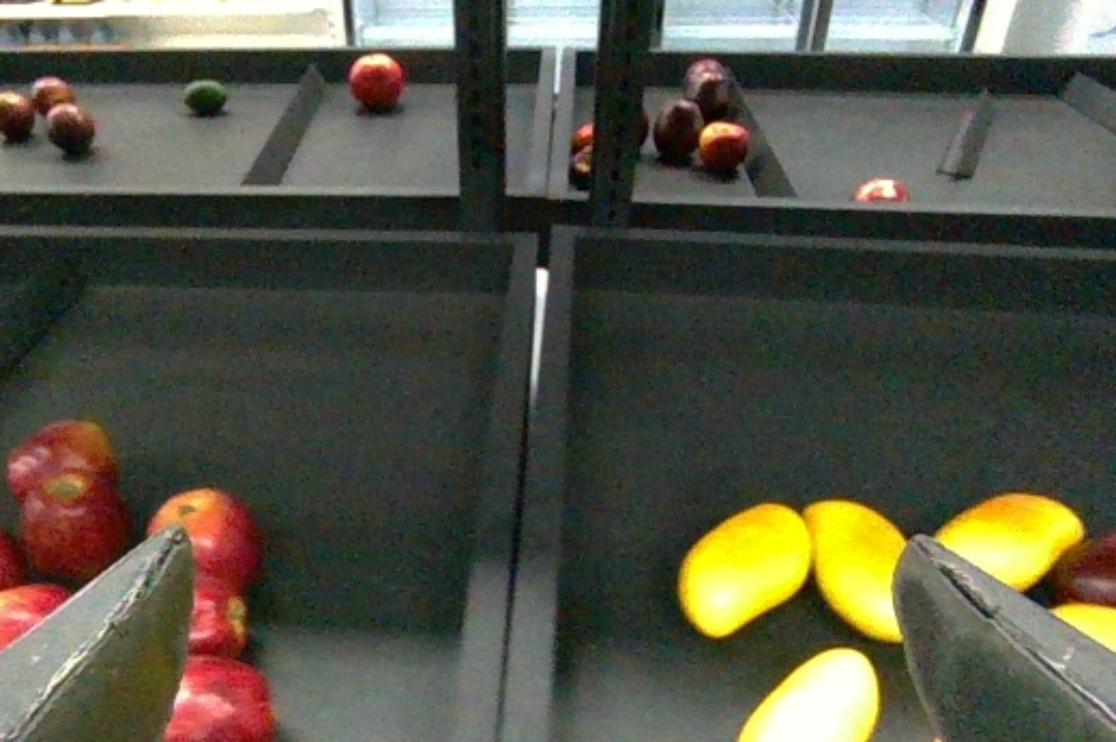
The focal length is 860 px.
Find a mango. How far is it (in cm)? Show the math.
Pixel: (752, 562)
Endpoints: (719, 526), (769, 608)
Span in pixels = √((769 − 719)² + (608 − 526)²) = 96 px
Real span ≈ 6.2 cm
Distance = focal length × real span ÷ span in pixels = 860 × 6.2 ÷ 96 = 55.5 cm
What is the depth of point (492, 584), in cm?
51.2
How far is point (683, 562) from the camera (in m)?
0.581
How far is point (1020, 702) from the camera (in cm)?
8.0
